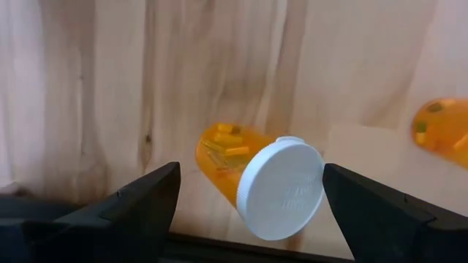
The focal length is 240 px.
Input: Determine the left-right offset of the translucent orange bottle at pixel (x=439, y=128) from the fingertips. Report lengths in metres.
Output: right: 0.116 metres
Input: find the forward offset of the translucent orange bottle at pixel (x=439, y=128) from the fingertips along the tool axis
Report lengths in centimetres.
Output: 4.1 centimetres
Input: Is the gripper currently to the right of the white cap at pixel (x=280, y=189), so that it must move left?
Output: no
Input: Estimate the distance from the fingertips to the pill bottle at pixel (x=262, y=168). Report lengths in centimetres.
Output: 0.9 centimetres
